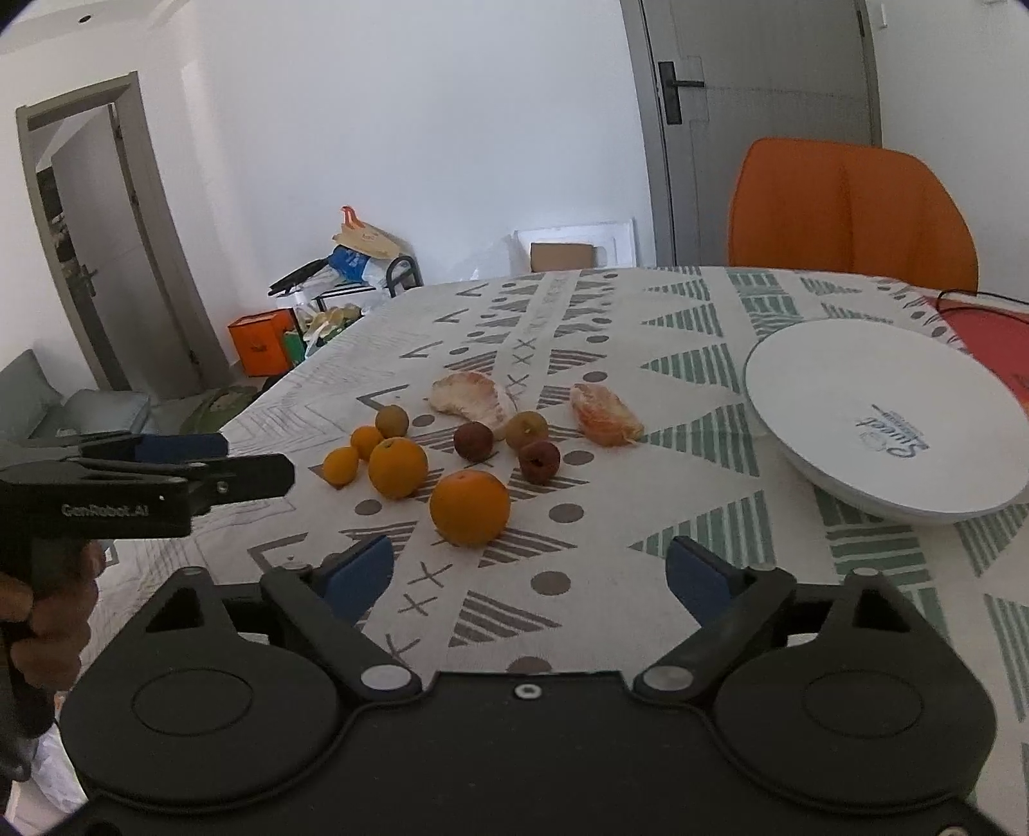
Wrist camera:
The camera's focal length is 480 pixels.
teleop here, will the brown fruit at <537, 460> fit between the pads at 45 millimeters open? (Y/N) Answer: Y
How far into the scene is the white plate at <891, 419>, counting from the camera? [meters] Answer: I'd say 0.256 meters.
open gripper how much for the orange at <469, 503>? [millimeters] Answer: 43 millimeters wide.
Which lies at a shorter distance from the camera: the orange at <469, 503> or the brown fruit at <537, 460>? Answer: It's the orange.
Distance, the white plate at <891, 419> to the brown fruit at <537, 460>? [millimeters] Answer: I get 241 millimeters.
